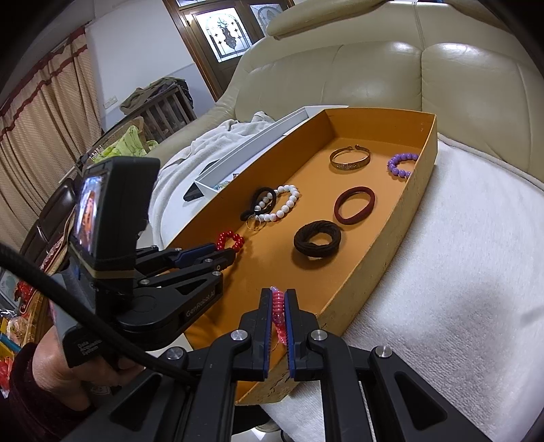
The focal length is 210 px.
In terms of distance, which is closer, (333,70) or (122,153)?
(333,70)

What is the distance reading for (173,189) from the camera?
50.7cm

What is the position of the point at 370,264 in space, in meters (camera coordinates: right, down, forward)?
(0.063, 0.016, 0.130)

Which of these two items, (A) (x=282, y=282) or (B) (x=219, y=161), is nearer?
(A) (x=282, y=282)

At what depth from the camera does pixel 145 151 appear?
1.19 metres

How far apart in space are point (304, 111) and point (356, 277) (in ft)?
1.60

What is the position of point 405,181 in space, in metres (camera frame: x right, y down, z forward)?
(0.157, -0.072, 0.213)

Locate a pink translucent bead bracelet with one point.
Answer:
(278, 313)

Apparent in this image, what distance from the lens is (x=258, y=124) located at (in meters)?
0.54

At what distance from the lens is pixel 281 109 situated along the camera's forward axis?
0.55 metres

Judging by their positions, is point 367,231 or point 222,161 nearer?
point 367,231

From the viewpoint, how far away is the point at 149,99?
4.360 feet

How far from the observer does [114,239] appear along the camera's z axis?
0.08 metres

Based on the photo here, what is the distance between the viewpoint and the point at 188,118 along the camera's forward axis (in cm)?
166.6

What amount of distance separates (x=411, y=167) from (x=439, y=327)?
200 mm

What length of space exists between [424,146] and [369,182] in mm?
90

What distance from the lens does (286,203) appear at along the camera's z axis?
0.26 metres

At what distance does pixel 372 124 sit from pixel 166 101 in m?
1.98
